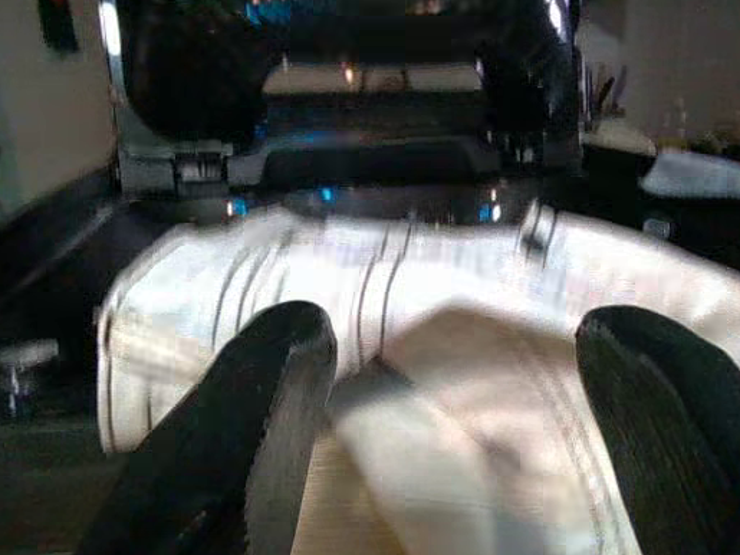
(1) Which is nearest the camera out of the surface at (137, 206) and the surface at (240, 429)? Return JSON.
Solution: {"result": "surface at (240, 429)"}
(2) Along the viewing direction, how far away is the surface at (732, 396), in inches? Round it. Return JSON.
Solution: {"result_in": 3}
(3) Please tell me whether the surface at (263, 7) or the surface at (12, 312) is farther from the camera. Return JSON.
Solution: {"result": "surface at (263, 7)"}
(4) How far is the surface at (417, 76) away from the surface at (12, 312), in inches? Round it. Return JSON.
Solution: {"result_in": 15}
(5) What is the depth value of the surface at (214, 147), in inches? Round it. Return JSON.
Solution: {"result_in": 21}
